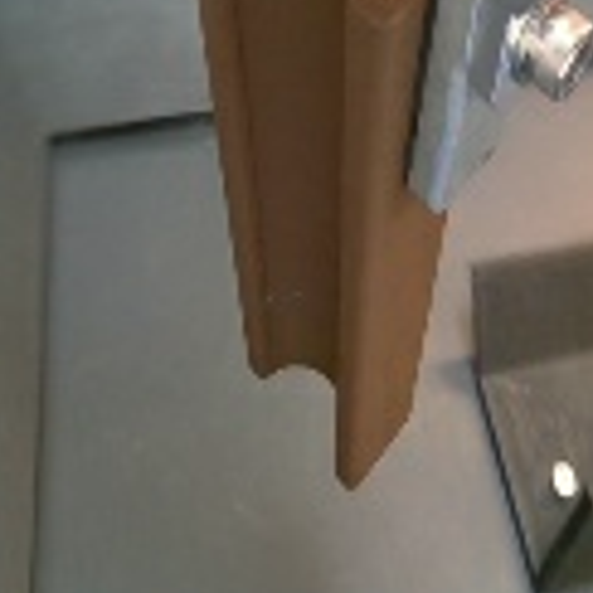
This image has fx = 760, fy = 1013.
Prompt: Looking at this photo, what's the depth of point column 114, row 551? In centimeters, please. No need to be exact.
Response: 33 cm

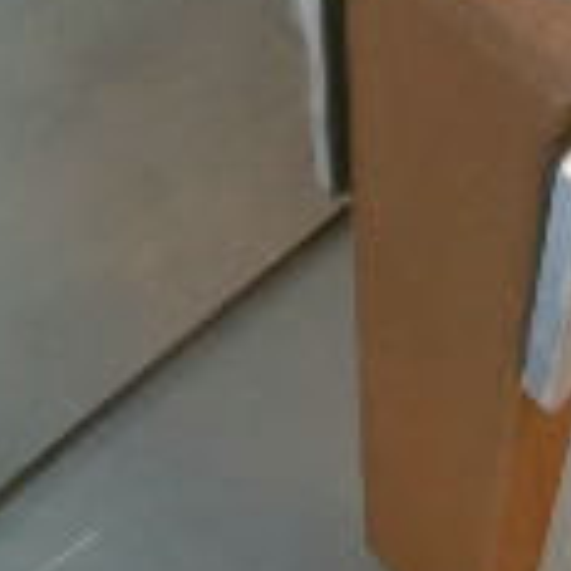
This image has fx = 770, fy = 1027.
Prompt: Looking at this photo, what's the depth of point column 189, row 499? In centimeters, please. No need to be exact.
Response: 27 cm

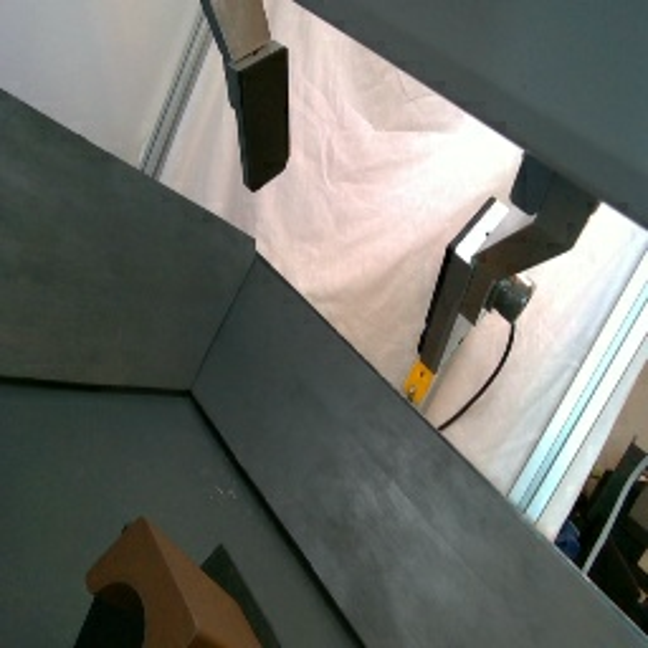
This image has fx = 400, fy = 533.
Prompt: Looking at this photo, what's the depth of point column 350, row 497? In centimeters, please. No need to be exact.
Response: 45 cm

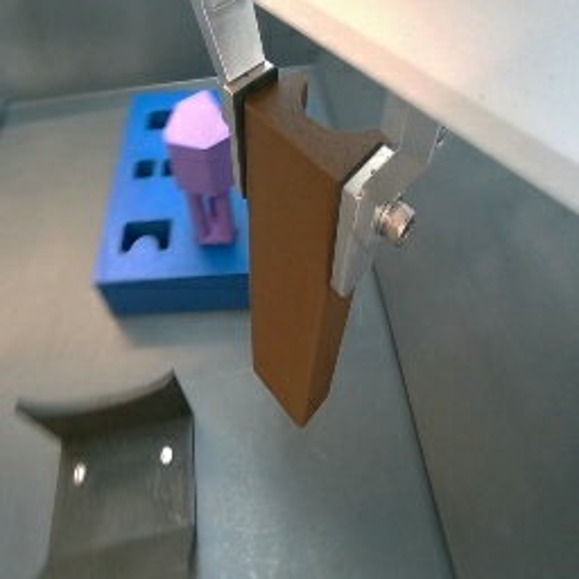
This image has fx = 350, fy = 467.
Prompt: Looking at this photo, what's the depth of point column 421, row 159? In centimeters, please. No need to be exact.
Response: 10 cm

